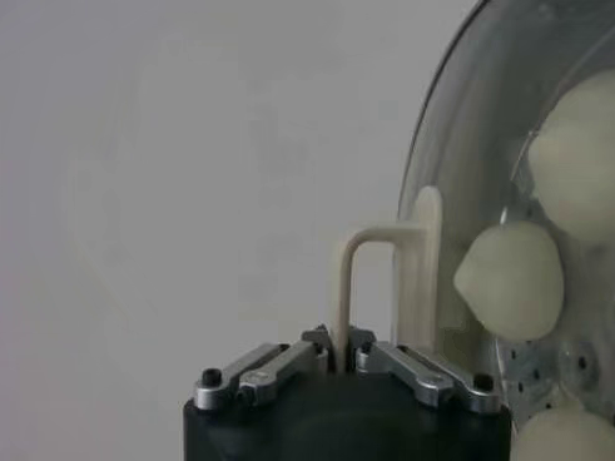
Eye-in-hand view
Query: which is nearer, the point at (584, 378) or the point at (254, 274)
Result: point at (584, 378)
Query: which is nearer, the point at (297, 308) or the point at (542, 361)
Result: point at (542, 361)
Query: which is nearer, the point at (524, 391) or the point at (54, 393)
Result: point at (524, 391)
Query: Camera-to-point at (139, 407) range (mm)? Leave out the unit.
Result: 545
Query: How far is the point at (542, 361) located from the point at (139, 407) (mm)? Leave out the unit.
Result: 496
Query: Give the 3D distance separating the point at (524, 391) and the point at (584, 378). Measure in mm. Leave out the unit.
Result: 58
